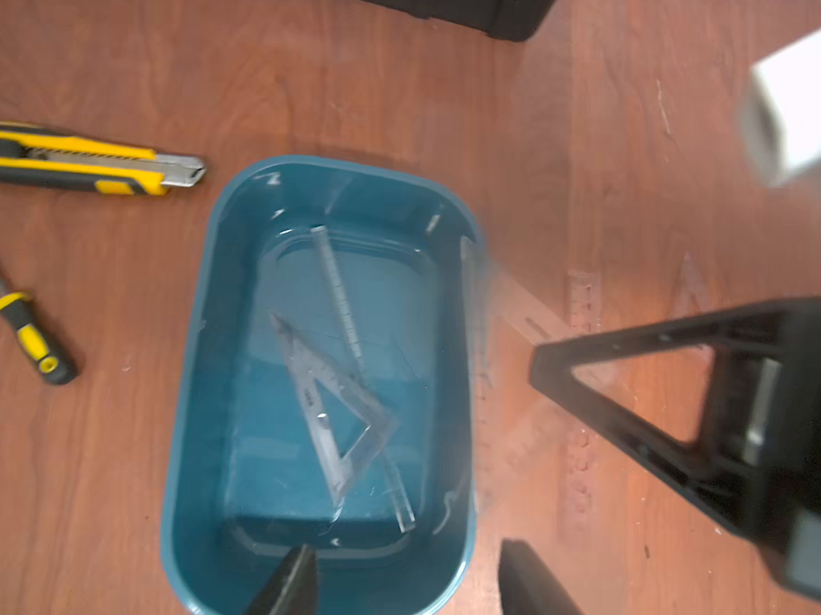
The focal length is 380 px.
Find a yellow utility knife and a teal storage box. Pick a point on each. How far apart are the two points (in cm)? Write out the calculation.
Yellow utility knife: at (50, 161), depth ≈ 25.3 cm
Teal storage box: at (193, 402), depth ≈ 20.8 cm
Offset in the image plane ≈ 18.6 cm
Depth offset = 25.3 − 20.8 = 4.5 cm
Distance = √(offset in the image plane² + depth offset²) = √(18.6² + 4.5²) = 19.1 cm
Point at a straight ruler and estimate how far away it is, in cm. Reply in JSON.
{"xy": [340, 294], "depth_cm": 28.7}
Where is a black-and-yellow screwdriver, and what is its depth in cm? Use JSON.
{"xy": [29, 335], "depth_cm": 23.6}
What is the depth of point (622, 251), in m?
0.342
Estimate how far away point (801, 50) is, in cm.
9.8
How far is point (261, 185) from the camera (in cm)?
23.6
